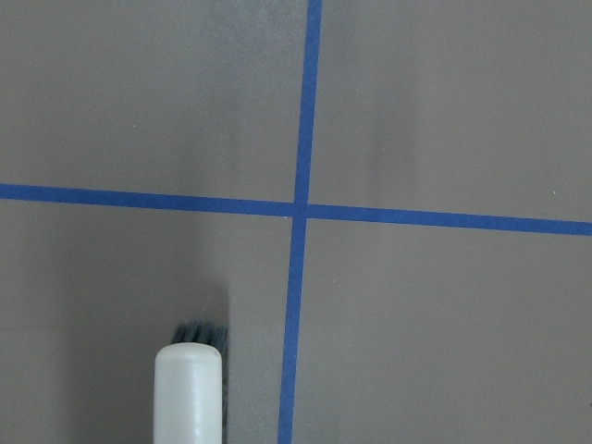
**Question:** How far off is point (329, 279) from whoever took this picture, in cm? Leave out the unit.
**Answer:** 30.1

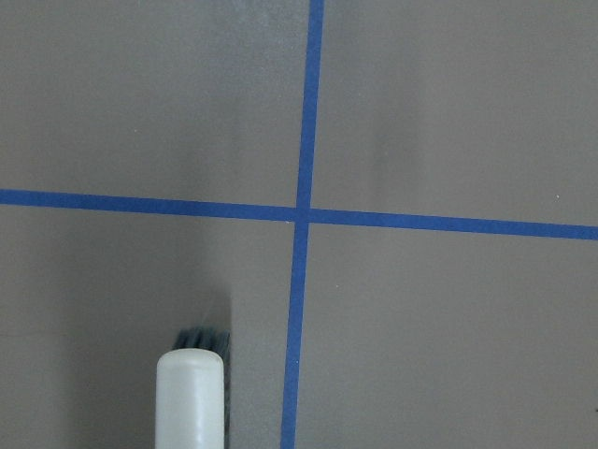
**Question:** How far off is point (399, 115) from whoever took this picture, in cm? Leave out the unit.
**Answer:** 30.4

